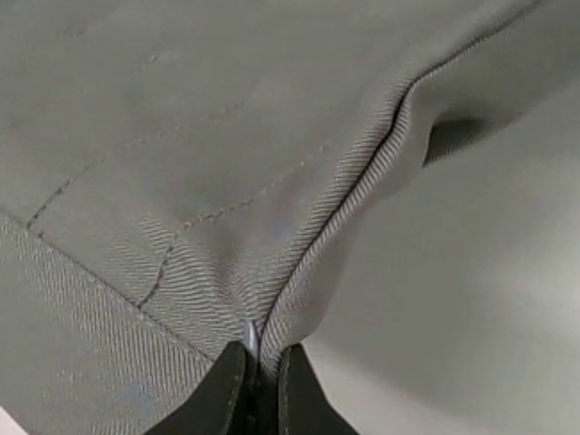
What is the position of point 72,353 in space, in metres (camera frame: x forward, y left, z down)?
(0.166, 0.052, 0.033)

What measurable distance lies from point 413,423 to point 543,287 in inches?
3.25

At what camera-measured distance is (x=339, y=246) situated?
0.15 m

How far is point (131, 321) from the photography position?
0.515ft

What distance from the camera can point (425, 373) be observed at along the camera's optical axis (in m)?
0.30

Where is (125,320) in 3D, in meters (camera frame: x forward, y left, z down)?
(0.158, 0.037, 0.023)

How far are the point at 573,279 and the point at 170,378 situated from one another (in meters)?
0.18

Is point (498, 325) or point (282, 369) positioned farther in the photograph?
point (498, 325)

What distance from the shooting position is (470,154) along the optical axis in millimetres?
288

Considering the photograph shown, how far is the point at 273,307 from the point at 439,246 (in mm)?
170

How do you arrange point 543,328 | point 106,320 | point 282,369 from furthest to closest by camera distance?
point 543,328 → point 106,320 → point 282,369

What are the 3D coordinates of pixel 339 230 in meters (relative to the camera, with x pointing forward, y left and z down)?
(0.147, -0.010, 0.003)

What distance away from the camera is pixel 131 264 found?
0.16 m

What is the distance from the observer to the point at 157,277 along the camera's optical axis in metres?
0.16

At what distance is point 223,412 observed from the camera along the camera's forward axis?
0.331ft

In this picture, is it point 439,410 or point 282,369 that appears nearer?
point 282,369

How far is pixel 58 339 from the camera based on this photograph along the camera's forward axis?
17.0 centimetres

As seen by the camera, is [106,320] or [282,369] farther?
[106,320]

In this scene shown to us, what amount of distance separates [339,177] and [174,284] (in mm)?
43

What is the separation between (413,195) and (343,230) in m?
0.16

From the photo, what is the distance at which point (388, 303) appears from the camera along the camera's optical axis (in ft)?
1.01

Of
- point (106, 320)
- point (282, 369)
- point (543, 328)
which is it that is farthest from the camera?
point (543, 328)

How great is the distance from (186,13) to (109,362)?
16.0 cm
